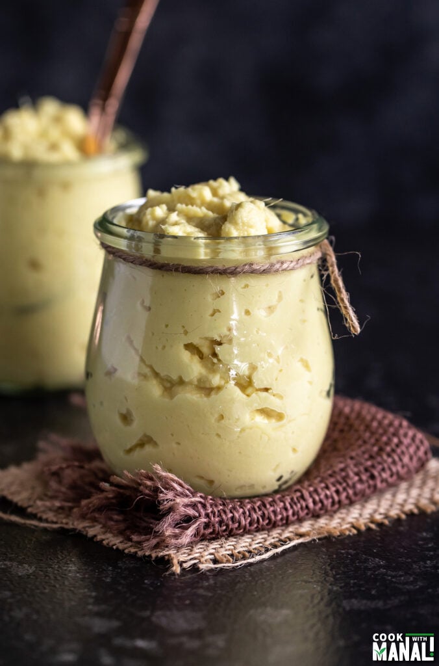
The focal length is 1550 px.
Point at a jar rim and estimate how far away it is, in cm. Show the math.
Location: (212, 244)
Edge pixels: (98, 237), (327, 234)
Apparent size = sqrt((327 - 98)^2 + (237 - 234)^2) = 229 px
Physical size: about 6.7 cm
Distance = focal length * physical size / apparent size = 1550 * 6.7 / 229 = 45.3 cm
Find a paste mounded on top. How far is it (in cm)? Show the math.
Location: (206, 212)
Edge pixels: (127, 216), (289, 226)
Apparent size = sqrt((289 - 127)^2 + (226 - 216)^2) = 162 px
Physical size: about 4.8 cm
Distance = focal length * physical size / apparent size = 1550 * 4.8 / 162 = 45.9 cm
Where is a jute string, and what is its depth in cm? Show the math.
Location: (258, 270)
Edge pixels: (103, 248), (342, 283)
Apparent size = sqrt((342 - 103)^2 + (283 - 248)^2) = 242 px
Physical size: about 7.2 cm
Distance = focal length * physical size / apparent size = 1550 * 7.2 / 242 = 46.1 cm
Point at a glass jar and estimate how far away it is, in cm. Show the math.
Location: (212, 357)
Edge pixels: (141, 201), (239, 495)
Apparent size = sqrt((239 - 141)^2 + (495 - 201)^2) = 310 px
Physical size: about 9.0 cm
Distance = focal length * physical size / apparent size = 1550 * 9.0 / 310 = 45.0 cm
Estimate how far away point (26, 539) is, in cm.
46.3
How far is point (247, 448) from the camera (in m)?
0.456
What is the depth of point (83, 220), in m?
0.566
